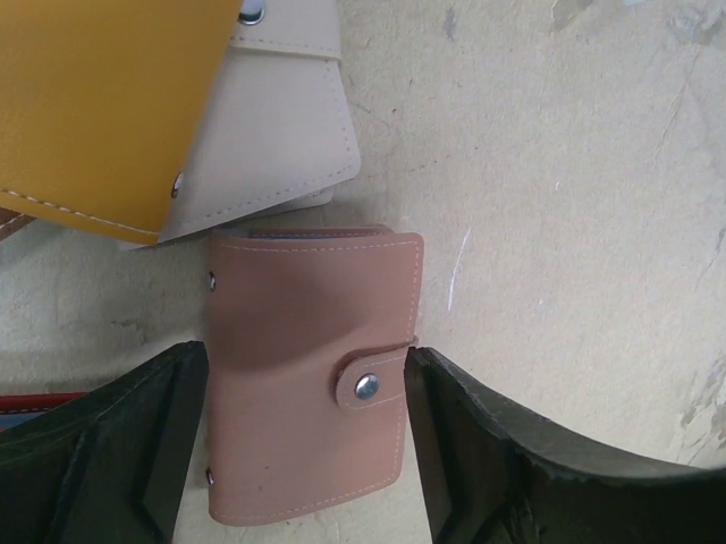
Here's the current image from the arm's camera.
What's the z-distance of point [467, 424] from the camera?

89 mm

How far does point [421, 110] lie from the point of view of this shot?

188 mm

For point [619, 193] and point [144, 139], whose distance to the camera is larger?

Point [619, 193]

